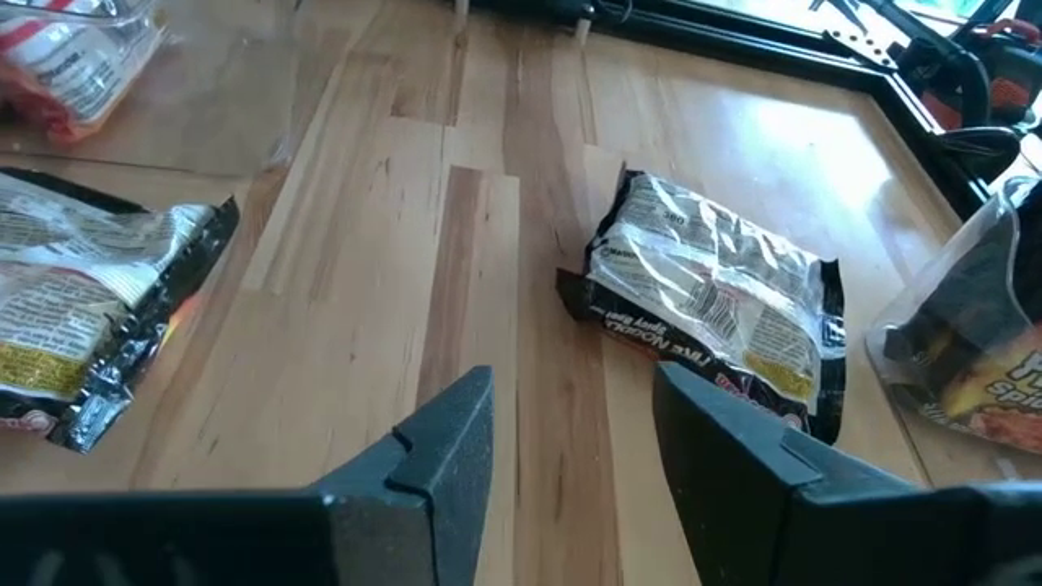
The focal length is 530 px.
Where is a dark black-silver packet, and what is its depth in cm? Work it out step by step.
Pixel: (712, 305)
Edge pixels: (596, 233), (842, 356)
Size in pixels = √((842 - 596)² + (356 - 233)²) = 275 px
True size ≈ 13.9 cm
Distance = focal length × true size / size in pixels = 530 × 13.9 / 275 = 26.8 cm
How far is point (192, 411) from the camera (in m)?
0.206
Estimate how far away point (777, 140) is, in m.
0.435
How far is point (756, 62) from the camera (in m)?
0.506
